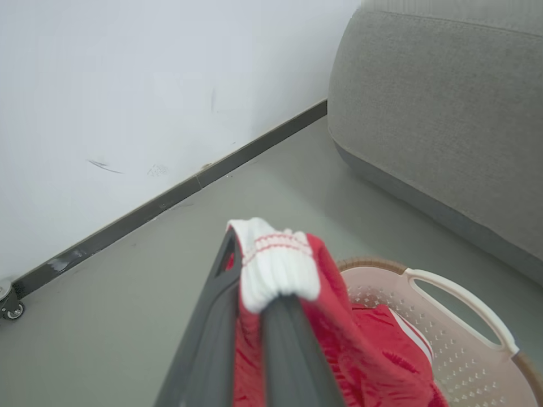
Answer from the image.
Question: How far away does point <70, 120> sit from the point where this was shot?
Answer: Its depth is about 0.467 m.

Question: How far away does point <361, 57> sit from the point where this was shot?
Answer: Its depth is about 0.427 m.

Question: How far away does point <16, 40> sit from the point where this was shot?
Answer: Its depth is about 0.373 m.

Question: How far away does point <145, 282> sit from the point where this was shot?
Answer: Its depth is about 0.540 m.

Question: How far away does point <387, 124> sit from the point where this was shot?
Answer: Its depth is about 0.435 m.

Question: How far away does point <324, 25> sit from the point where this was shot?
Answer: Its depth is about 0.687 m.

